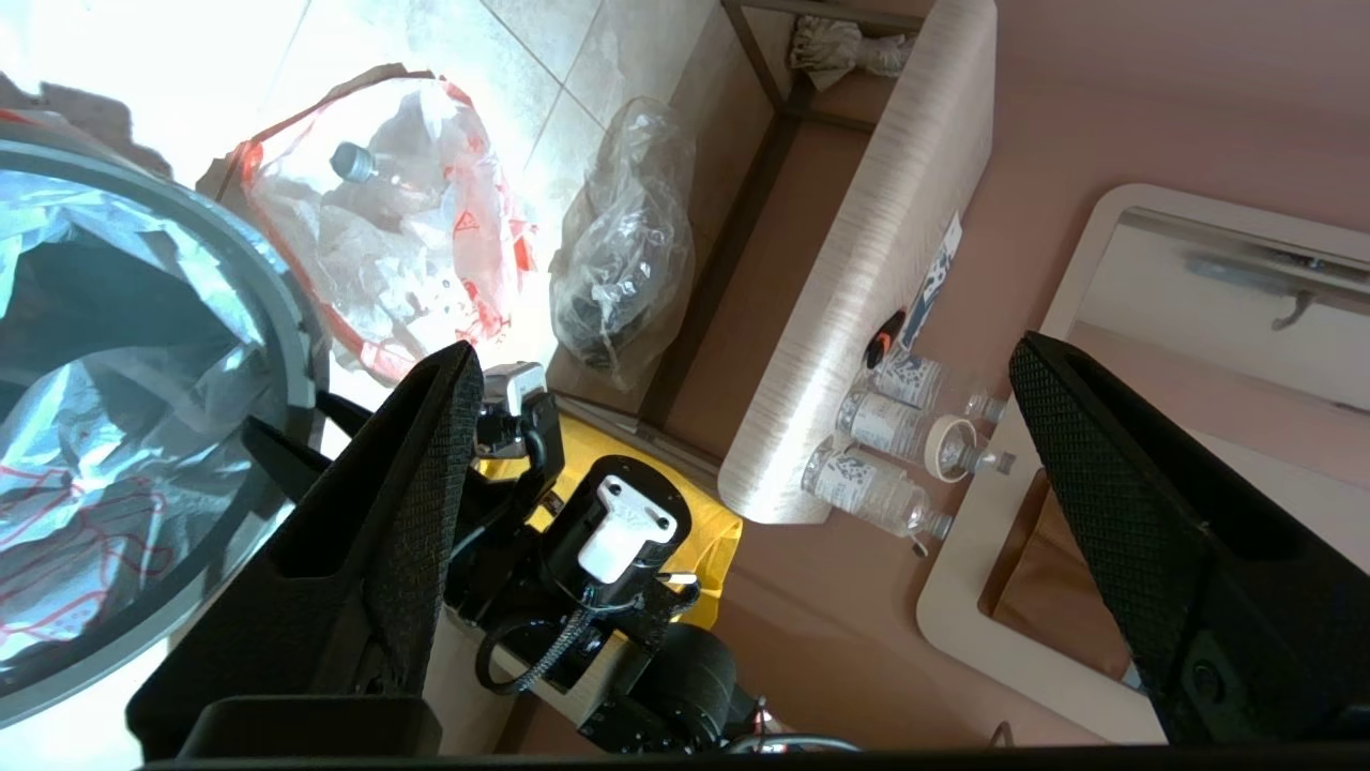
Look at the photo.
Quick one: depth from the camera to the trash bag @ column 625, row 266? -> About 862 mm.
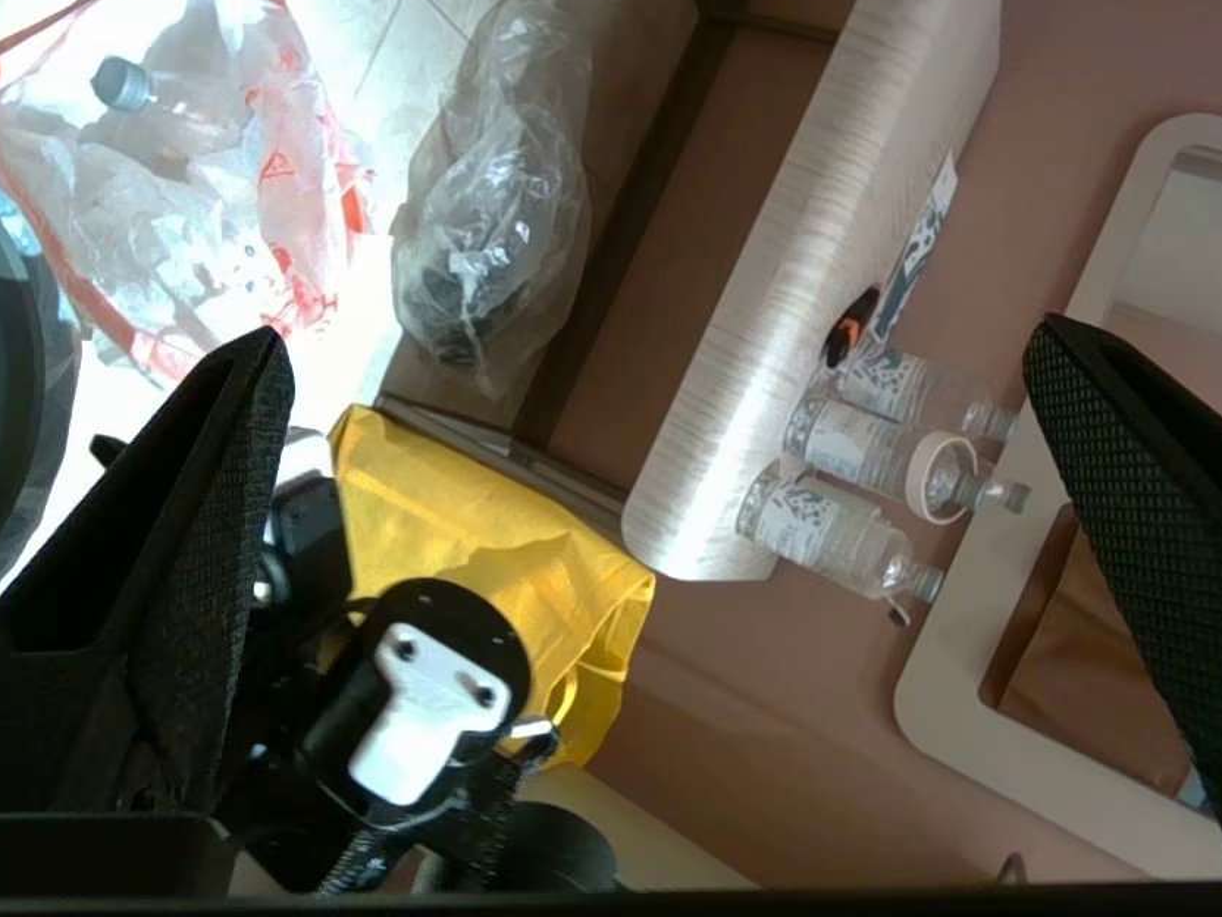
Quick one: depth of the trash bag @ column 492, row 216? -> About 864 mm.
